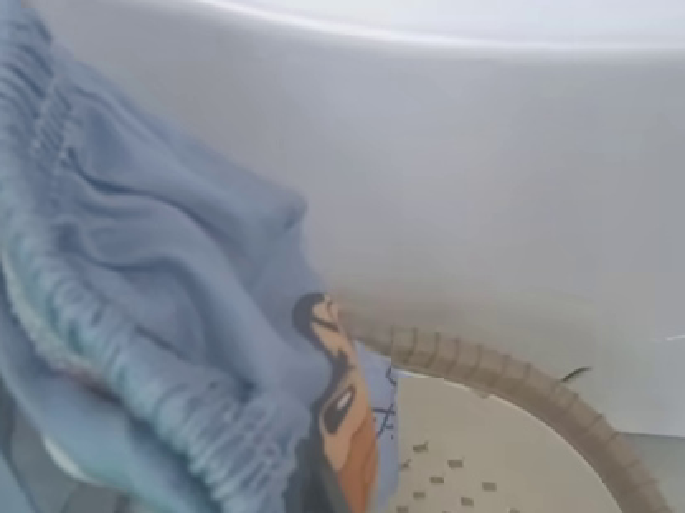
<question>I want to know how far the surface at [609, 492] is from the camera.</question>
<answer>222 millimetres.</answer>
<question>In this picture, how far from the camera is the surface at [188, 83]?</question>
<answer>178 millimetres.</answer>
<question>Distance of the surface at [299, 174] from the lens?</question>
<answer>207 millimetres.</answer>
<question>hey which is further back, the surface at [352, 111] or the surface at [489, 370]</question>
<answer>The surface at [489, 370].</answer>
